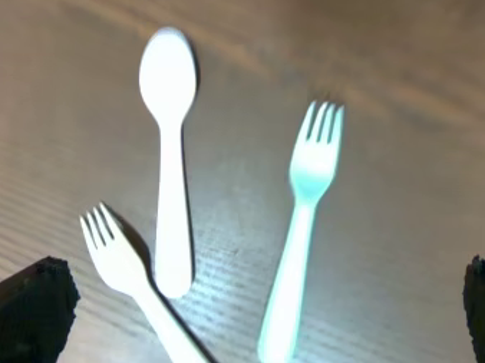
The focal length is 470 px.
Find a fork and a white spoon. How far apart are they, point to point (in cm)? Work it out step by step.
Fork: at (313, 162), depth: about 27.2 cm
White spoon: at (167, 63), depth: about 27.8 cm
Difference in the image plane: about 10.4 cm
Depth difference = 27.8 - 27.2 = 0.6 cm
Straight-line distance = sqrt(difference in the image plane^2 + depth difference^2) = sqrt(10.4^2 + 0.6^2) = 10.4 cm
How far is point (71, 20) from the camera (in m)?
0.285
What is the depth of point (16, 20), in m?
0.288
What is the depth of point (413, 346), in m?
0.278
